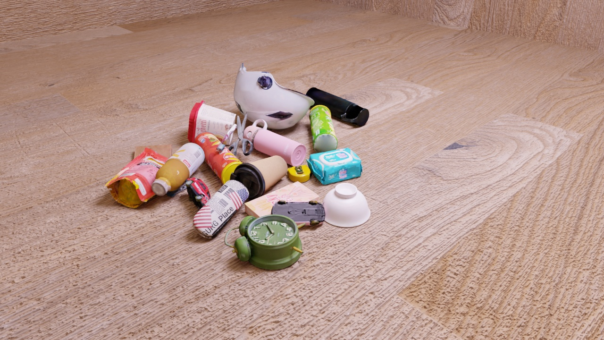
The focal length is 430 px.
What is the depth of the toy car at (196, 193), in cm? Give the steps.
Edges: (187, 179), (206, 202)
Actual size across the view ≈ 7.1 cm
Apparent size = √((206 − 187)² + (202 − 179)²) = 30 px
Depth = focal length × actual size / apparent size = 430 × 7.1 / 30 = 101.8 cm
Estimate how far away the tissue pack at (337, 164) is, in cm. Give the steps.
Edges: (311, 170), (361, 161)
Actual size across the view ≈ 13.4 cm
Apparent size = √((361 − 311)² + (170 − 161)²) = 51 px
Depth = focal length × actual size / apparent size = 430 × 13.4 / 51 = 113.0 cm
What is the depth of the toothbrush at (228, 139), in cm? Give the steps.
Edges: (236, 125), (218, 151)
Actual size across the view ≈ 8.7 cm
Apparent size = √((236 − 218)² + (151 − 125)²) = 32 px
Depth = focal length × actual size / apparent size = 430 × 8.7 / 32 = 116.9 cm
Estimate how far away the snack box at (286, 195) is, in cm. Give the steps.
Edges: (245, 210), (313, 191)
Actual size across the view ≈ 16.5 cm
Apparent size = √((313 − 245)² + (210 − 191)²) = 71 px
Depth = focal length × actual size / apparent size = 430 × 16.5 / 71 = 99.9 cm
